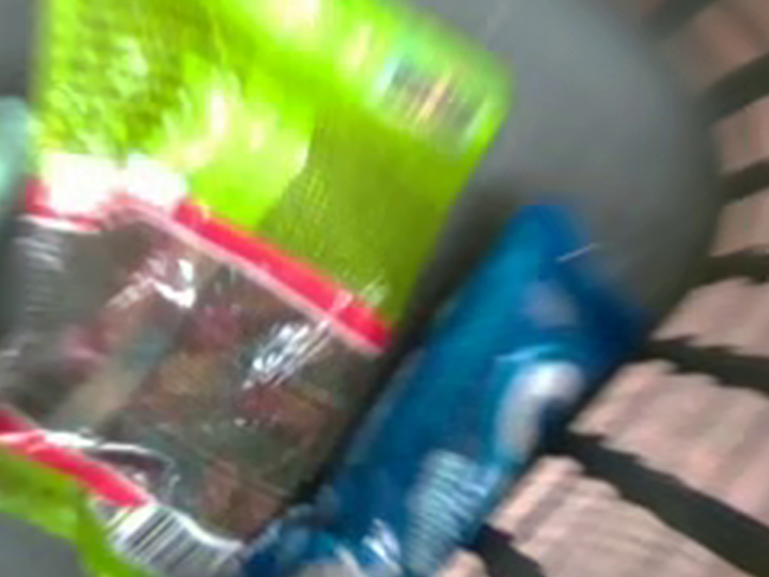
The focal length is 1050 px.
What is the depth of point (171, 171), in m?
0.264
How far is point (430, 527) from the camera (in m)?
0.263
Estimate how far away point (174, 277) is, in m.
0.271
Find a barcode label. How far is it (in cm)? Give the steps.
Pixel: (158, 540)
Endpoints: (115, 517), (226, 575)
Span in pixels = sqrt((226 - 115)^2 + (575 - 517)^2) = 125 px
Real span: about 3.4 cm
Depth = focal length * real span / span in pixels = 1050 * 3.4 / 125 = 28.6 cm
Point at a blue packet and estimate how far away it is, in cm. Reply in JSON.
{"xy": [536, 331], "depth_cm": 26.7}
